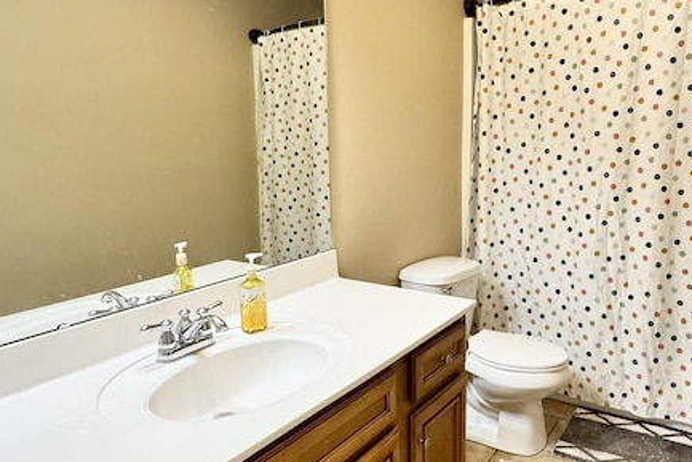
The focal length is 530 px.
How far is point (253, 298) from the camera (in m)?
1.396
